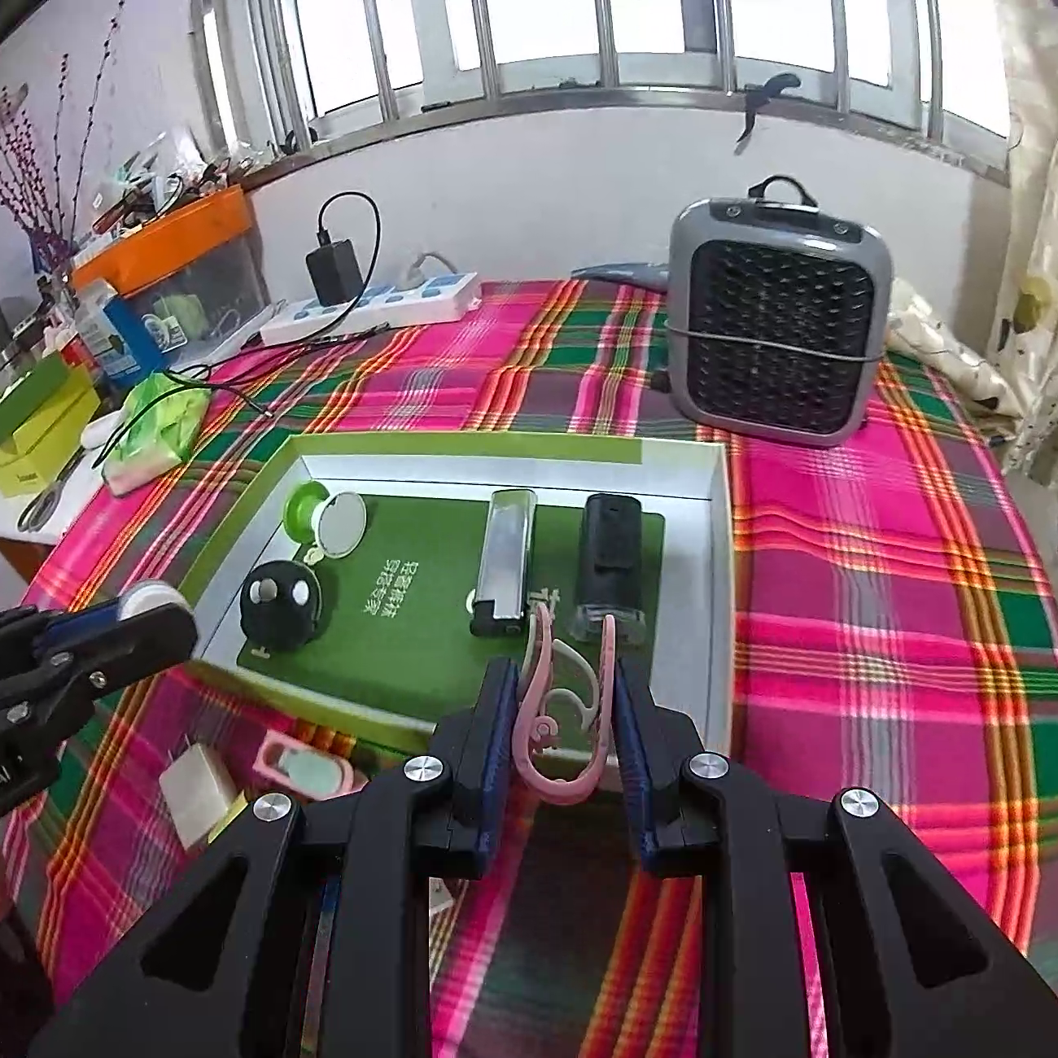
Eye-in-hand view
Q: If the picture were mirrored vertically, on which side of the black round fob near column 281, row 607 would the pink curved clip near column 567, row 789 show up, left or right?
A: right
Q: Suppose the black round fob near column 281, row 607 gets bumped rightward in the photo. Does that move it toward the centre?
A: yes
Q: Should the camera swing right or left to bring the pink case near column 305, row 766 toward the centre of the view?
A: left
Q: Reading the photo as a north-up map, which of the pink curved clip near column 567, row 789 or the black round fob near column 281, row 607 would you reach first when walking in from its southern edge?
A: the pink curved clip
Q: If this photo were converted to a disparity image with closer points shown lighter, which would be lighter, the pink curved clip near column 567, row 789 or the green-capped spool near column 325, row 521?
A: the pink curved clip
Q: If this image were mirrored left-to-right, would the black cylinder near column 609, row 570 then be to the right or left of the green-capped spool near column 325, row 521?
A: left
